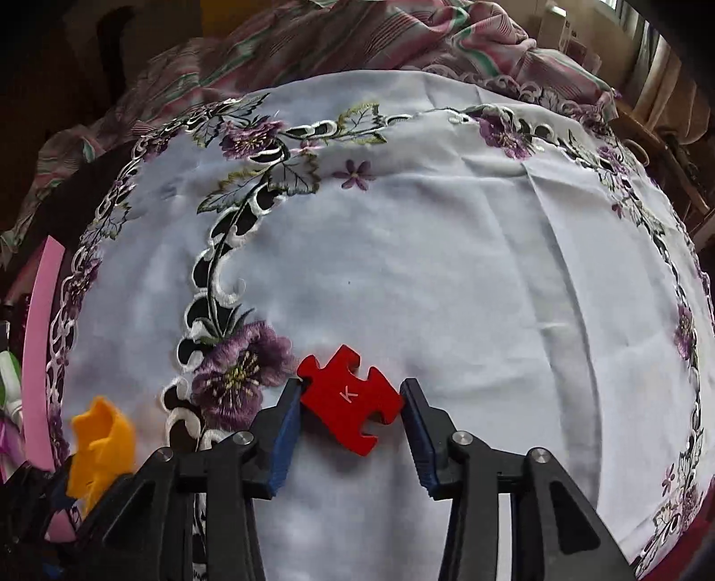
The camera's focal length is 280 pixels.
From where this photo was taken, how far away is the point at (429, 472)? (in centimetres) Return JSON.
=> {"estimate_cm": 6.8}
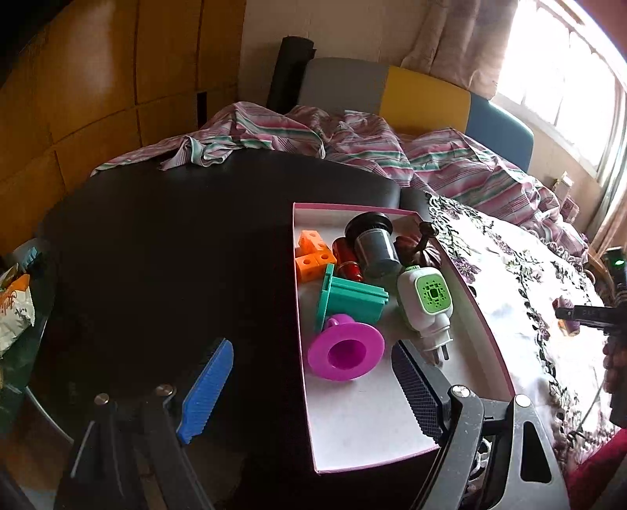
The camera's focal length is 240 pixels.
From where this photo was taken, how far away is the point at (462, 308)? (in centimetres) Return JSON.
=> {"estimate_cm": 23.6}
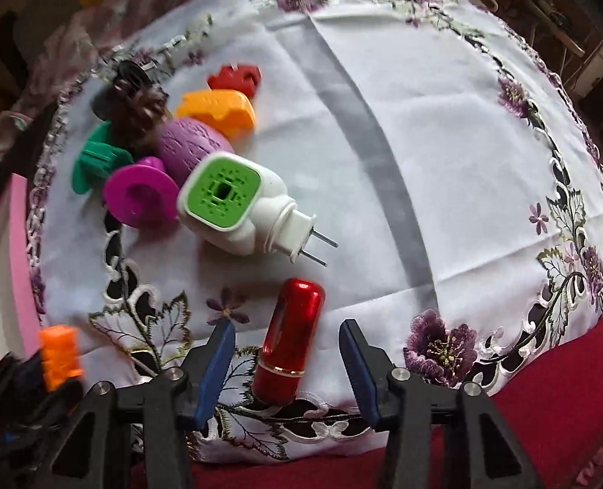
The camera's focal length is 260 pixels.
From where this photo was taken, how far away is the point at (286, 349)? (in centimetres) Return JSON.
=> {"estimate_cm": 12.2}
